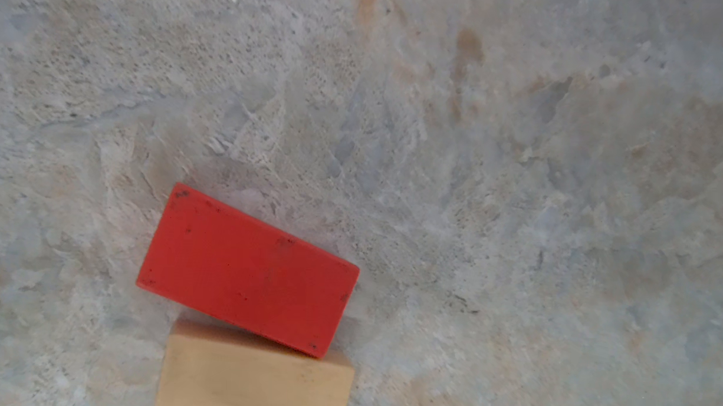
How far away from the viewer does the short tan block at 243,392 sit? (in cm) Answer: Roughly 12.5 centimeters.
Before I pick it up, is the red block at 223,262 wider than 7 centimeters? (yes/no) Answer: no
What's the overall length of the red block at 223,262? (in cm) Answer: It measures roughly 6.0 centimeters.
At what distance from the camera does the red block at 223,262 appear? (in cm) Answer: 11.8 centimeters, roughly.
